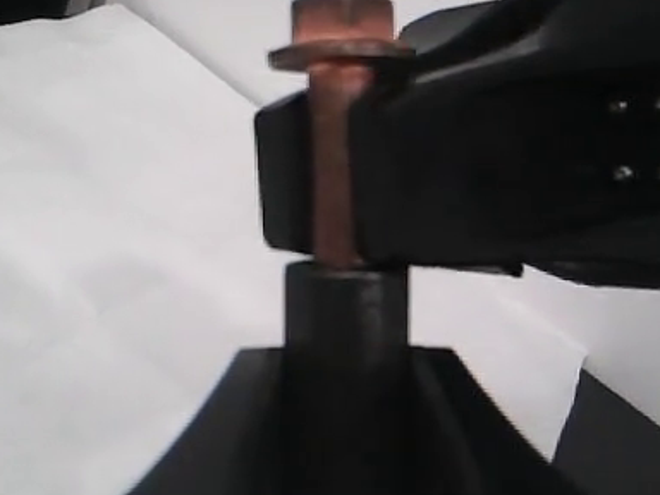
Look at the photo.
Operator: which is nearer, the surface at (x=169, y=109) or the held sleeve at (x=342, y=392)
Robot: the held sleeve at (x=342, y=392)
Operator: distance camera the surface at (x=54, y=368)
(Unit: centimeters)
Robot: approximately 46.7 cm
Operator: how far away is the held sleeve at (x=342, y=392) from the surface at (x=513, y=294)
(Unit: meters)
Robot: approximately 0.664 m
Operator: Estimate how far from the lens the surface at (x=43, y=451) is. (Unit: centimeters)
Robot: approximately 42.7 cm
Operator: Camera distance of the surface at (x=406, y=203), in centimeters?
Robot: approximately 11.8 cm
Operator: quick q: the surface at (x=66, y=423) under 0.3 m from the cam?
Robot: no
